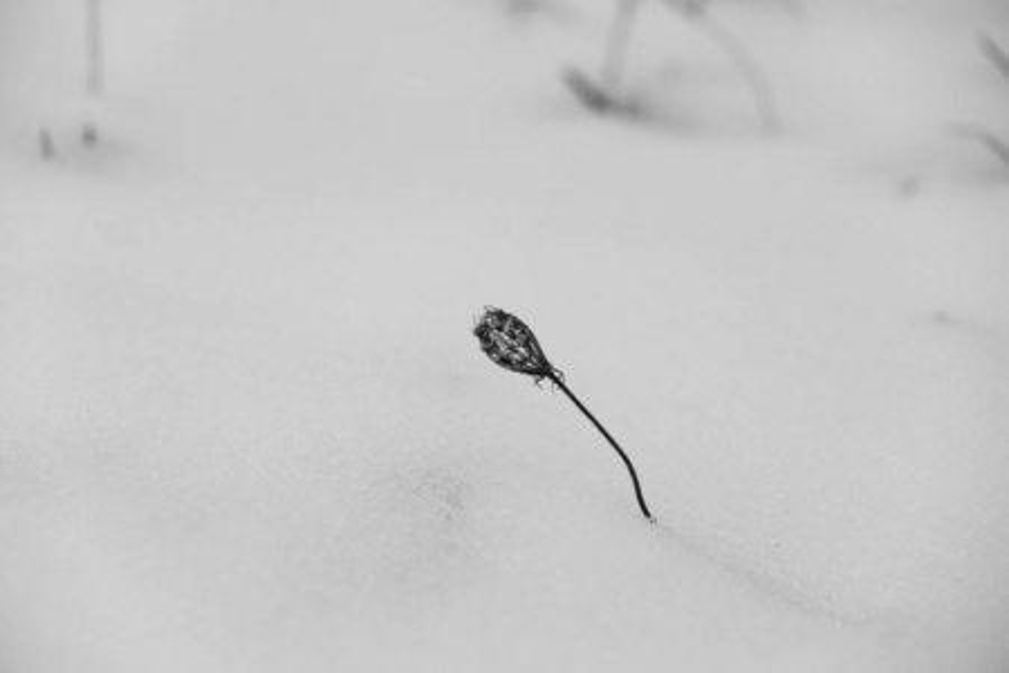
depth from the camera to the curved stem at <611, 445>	723 mm
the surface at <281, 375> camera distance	741 mm
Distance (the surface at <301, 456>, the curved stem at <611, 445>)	158 mm
